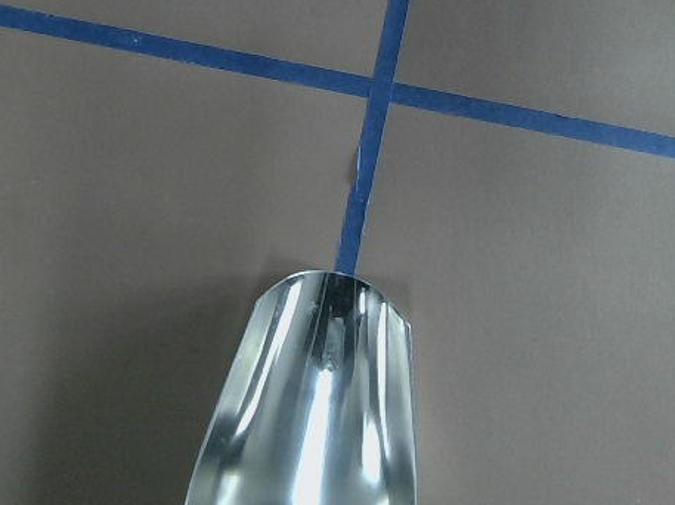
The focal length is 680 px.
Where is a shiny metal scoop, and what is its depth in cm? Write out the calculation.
Position in the image: (312, 431)
Endpoints: (222, 390), (411, 390)
Size in the image = 411 - 222 = 189 px
True size ≈ 8.6 cm
Distance from the camera = focal length * true size / size in the image = 680 * 8.6 / 189 = 30.9 cm
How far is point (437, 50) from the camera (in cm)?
32.8
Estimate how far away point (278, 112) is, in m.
0.326
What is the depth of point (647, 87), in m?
0.330
